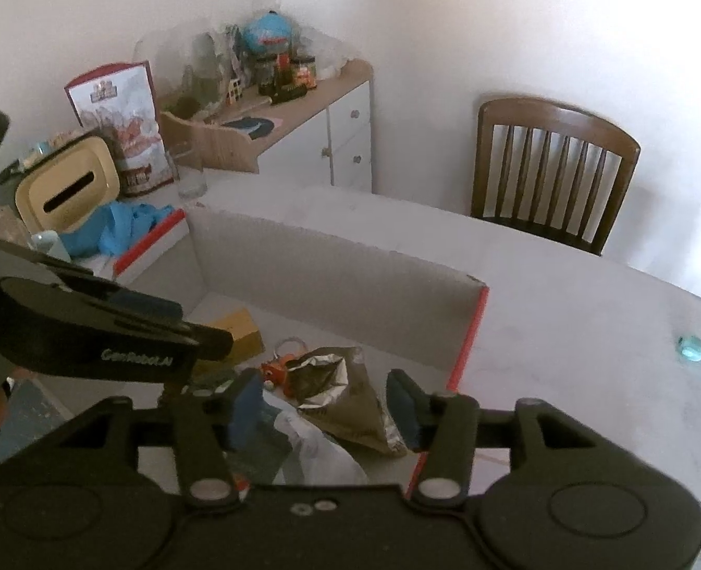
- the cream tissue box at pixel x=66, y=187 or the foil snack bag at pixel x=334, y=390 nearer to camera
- the foil snack bag
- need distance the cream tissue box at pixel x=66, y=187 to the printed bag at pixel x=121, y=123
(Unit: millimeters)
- approximately 135 millimeters
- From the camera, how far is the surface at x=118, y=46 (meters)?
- approximately 0.589 meters
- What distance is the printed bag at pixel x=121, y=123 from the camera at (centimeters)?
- approximately 49.2 centimeters
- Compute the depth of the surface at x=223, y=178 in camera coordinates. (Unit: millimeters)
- approximately 595 millimeters
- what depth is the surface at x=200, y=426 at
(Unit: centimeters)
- approximately 7.5 centimeters
